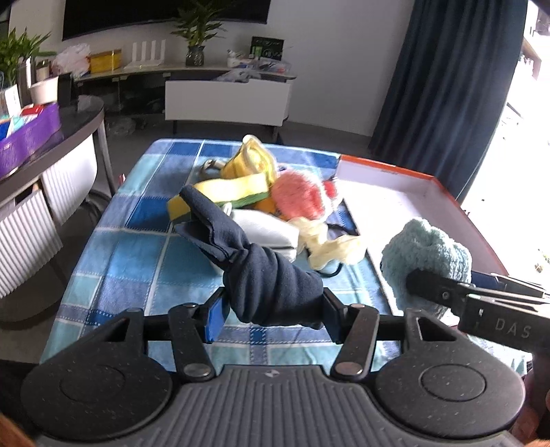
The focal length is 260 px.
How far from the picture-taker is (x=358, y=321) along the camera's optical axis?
3.49 inches

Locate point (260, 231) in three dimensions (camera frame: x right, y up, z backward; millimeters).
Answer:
(-12, 3, -233)

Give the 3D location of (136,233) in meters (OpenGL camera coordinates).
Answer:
(-0.167, 0.003, -0.281)

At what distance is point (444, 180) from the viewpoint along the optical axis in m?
1.01

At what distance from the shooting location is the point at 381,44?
1223 millimetres

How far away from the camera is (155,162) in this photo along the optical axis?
1.343 feet

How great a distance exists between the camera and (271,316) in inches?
4.94

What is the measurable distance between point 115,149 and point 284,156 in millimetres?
1170

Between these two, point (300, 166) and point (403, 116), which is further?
point (403, 116)

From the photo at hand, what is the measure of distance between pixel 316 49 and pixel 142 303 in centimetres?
165.8

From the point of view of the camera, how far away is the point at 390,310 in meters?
0.24

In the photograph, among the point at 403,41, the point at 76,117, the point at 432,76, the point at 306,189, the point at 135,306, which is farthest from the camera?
the point at 403,41

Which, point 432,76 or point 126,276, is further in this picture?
point 432,76

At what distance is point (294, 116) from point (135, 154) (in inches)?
41.25

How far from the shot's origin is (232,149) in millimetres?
486

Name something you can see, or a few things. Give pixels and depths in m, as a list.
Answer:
- checked cloth (138,241): 0.273 m

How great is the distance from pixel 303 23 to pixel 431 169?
44.16 inches

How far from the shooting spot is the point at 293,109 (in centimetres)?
157.1
